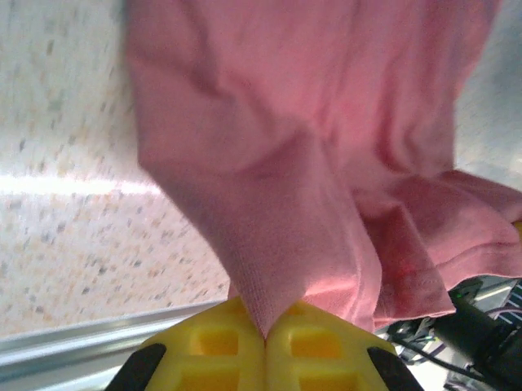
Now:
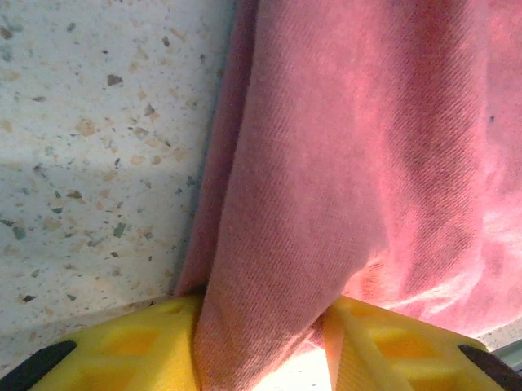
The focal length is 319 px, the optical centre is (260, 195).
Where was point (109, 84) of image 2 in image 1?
out of view
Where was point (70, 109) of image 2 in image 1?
out of view
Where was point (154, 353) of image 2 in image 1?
on the gripper
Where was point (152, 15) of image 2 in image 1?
out of view
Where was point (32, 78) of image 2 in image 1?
out of view
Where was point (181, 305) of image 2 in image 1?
on the gripper
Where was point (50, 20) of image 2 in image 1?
out of view
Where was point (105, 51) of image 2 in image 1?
out of view
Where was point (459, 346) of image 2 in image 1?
on the gripper
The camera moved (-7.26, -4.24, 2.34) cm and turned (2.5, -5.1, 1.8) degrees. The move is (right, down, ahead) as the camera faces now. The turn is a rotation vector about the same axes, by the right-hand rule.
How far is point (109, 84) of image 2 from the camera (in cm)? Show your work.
Same point in image 1: out of view, so can't triangulate
Depth by eye ≈ 6.6 cm
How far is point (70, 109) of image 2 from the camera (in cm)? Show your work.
Same point in image 1: out of view, so can't triangulate
Depth by eye ≈ 6.4 cm
